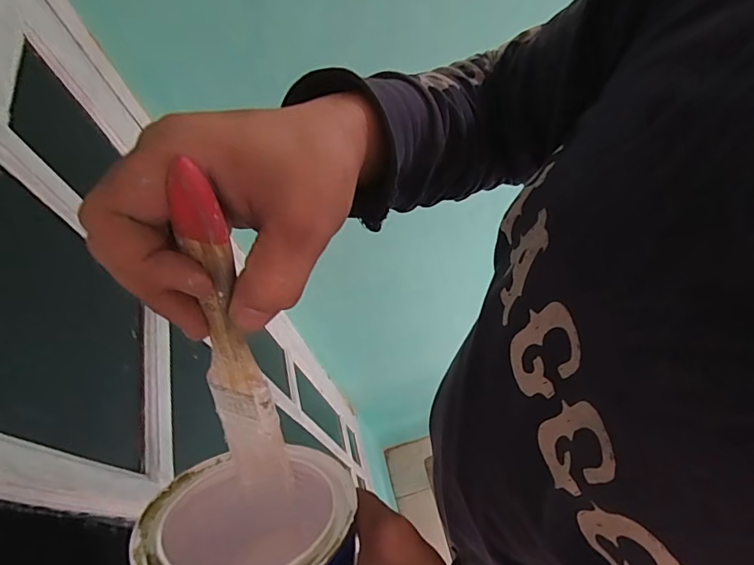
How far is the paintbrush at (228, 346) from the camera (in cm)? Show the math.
Opposite edges: (181, 158), (267, 488)
Real size across the view ≈ 15.3 cm
Size in pixels = √((267 − 181)² + (488 − 158)²) = 341 px
Focal length ≈ 460 px
Distance from the camera = focal length × real size / size in pixels = 460 × 15.3 / 341 = 20.6 cm
